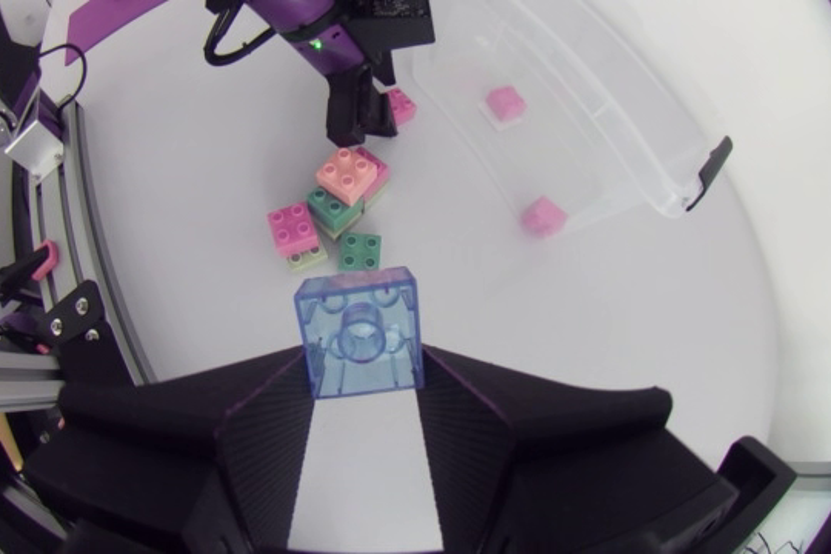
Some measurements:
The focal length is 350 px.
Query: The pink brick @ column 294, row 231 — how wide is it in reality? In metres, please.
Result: ~0.031 m
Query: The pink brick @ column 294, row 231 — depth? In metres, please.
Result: ~0.251 m
